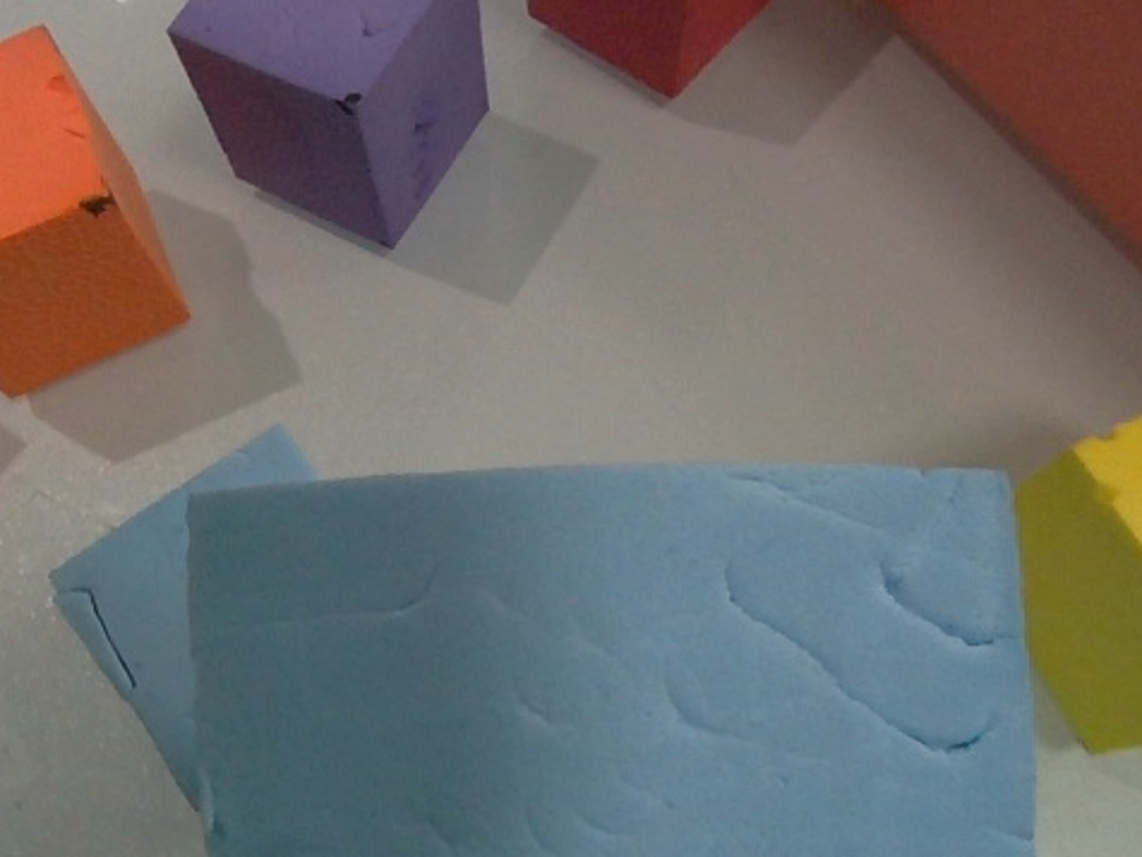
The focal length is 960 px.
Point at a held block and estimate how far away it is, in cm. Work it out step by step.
Pixel: (608, 790)
Endpoints: (207, 784), (1032, 784)
Size in the image = 1032 - 207 = 825 px
Real size ~ 5.6 cm
Distance from the camera = focal length * real size / size in the image = 960 * 5.6 / 825 = 6.5 cm
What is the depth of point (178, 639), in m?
0.187
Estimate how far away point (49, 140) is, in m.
0.232
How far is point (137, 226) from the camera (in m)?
0.253
